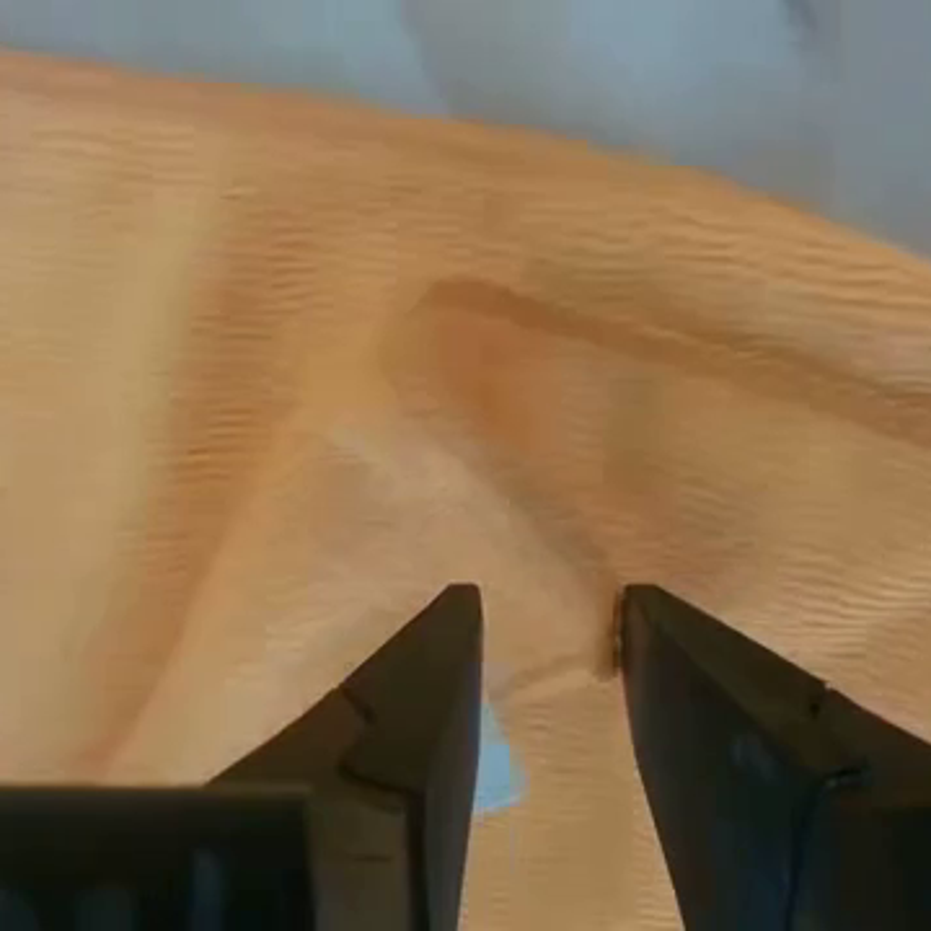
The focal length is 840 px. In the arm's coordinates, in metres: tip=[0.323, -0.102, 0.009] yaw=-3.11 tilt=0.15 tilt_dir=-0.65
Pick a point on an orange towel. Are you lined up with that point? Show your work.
Orange towel: at (544, 559)
Going straight down, the gripper lands at: (554, 566)
Error right in the picture: about -0.001 m
Error up in the picture: about 0.001 m
Picture right, in the arm's axes = (cos(yaw), sin(yaw)) = (cos(-3.11), sin(-3.11)) = (-1.000, -0.032)
Picture up, in the arm's axes = (-sin(yaw), cos(yaw)) = (0.032, -1.000)
Move = error right * picture right + error up * picture up = -0.001 * (-1.000, -0.032) + 0.001 * (0.032, -1.000) = (0.001, -0.001) m
Target = tip + move = (0.323, -0.102) + (0.001, -0.001) = (0.324, -0.103) m
Length of the move = sqrt(0.001^2 + (-0.001)^2) = 0.001 m
Lined up (within 0.02 m)? 0.001 < 0.02, so yes
